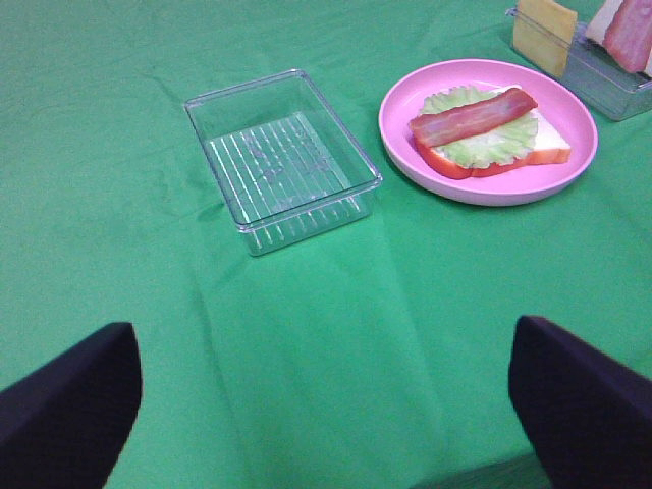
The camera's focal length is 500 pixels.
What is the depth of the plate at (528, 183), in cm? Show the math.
Real size ~ 20.5 cm
Edge pixels: (381, 132), (596, 132)
Apparent size = 596 - 381 = 215 px
Distance = focal length * real size / apparent size = 500 * 20.5 / 215 = 47.7 cm
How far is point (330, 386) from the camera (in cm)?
36.5
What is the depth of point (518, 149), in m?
0.483
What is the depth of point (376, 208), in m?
0.475
